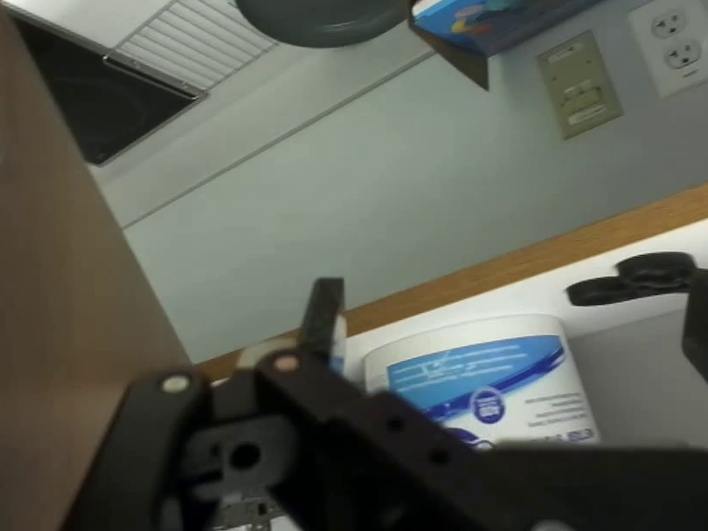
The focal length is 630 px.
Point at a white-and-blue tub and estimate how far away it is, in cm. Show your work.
Position in the image: (488, 383)
Opposite edges: (363, 380), (580, 378)
Apparent span = √((580 - 363)² + (380 - 378)²) = 217 px
True span ≈ 16.2 cm
Depth = focal length · true span / apparent span = 630 · 16.2 / 217 = 47.0 cm
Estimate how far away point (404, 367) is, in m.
0.457
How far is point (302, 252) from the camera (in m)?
0.973
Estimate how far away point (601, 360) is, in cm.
61.6
